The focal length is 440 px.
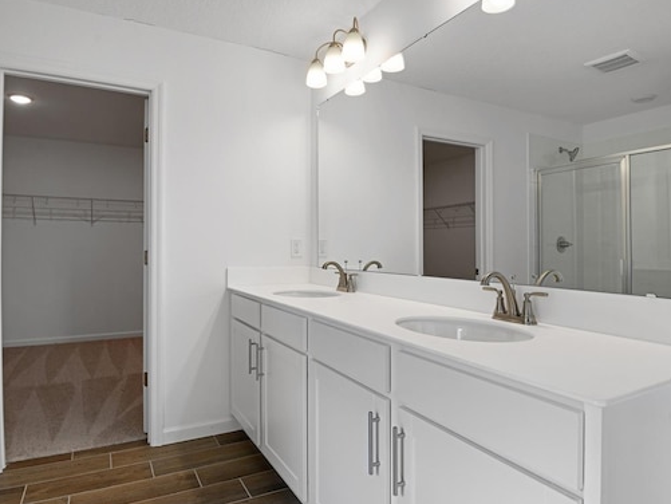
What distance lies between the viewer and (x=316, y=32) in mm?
2485

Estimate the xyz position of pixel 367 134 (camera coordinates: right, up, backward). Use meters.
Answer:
(0.17, 0.63, -2.36)

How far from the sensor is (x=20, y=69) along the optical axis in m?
2.12

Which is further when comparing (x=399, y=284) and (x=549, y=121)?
(x=399, y=284)

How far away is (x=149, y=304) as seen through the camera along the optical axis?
95.3 inches

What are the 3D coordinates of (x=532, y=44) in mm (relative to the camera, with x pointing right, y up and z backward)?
(679, 715, -1529)

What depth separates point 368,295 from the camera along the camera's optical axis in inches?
88.9

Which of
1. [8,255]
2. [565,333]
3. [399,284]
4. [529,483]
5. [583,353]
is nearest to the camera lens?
[529,483]

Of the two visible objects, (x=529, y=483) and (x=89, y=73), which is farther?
(x=89, y=73)

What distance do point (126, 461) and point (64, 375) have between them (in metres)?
1.80

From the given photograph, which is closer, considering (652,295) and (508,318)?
(652,295)

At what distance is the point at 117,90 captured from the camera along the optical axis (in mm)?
2385

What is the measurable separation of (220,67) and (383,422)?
222 cm

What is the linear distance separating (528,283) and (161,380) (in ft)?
6.44

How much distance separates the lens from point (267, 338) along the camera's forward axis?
204 cm

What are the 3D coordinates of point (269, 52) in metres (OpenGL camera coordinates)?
(-0.41, 1.24, -2.72)

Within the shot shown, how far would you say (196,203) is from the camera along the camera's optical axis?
2516 millimetres

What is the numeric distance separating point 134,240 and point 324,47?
3.67m

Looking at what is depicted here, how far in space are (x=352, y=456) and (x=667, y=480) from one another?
0.82 meters

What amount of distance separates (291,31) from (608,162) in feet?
6.11

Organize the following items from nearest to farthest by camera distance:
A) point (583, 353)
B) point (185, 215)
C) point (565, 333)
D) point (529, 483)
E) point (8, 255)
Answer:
point (529, 483), point (583, 353), point (565, 333), point (185, 215), point (8, 255)

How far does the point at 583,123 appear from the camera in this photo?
1.35m

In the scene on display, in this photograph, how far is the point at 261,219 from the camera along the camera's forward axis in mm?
2702
